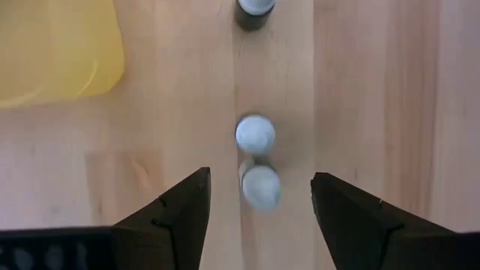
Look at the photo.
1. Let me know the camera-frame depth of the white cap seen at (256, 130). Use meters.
0.111
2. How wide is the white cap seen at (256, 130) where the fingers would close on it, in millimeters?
18
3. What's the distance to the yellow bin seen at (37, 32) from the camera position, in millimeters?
127
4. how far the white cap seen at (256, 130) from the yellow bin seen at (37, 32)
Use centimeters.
12.7
